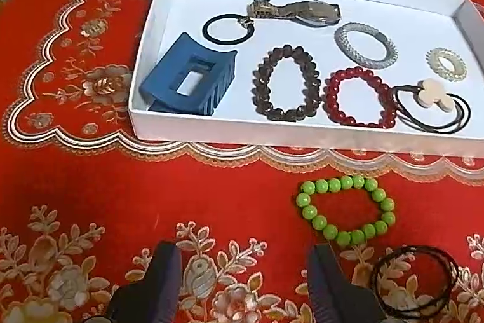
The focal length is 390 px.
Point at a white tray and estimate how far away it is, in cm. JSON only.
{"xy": [422, 17], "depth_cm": 38.2}
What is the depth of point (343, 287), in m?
0.096
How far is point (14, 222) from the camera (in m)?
0.233
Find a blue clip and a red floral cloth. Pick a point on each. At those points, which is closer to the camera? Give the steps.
Blue clip: pixel (185, 57), depth ≈ 28.0 cm
Red floral cloth: pixel (37, 206), depth ≈ 24.0 cm
Comparison: 24.0 < 28.0
Closer: red floral cloth
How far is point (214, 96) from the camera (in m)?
0.274
